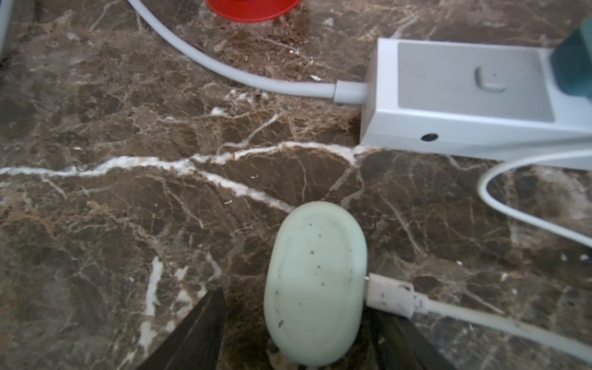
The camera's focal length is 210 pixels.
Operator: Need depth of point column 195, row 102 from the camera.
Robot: About 14.1 cm.
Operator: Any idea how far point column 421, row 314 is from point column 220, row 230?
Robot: My estimate is 10.7 cm.
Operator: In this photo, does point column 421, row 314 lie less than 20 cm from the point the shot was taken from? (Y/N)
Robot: Y
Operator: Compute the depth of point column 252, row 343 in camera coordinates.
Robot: Estimated at 9.7 cm.
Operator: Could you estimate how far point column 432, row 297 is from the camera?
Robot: Around 9.8 cm.
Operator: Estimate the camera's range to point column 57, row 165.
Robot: Approximately 13.3 cm.
